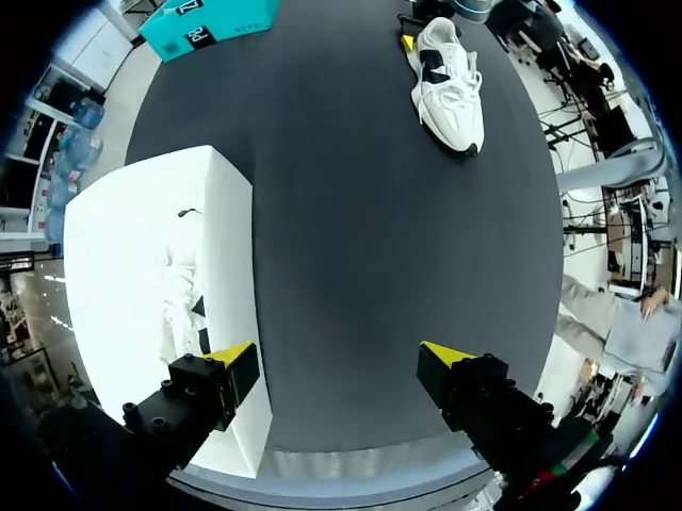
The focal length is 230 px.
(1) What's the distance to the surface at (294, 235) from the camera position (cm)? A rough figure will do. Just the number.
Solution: 30
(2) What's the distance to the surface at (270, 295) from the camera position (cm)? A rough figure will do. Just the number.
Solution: 30
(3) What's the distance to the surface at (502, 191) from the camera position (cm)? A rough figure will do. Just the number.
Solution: 32
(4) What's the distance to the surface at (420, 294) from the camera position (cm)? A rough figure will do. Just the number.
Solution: 32
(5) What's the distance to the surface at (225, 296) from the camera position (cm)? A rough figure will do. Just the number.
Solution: 19
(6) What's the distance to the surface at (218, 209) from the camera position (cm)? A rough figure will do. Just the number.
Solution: 18
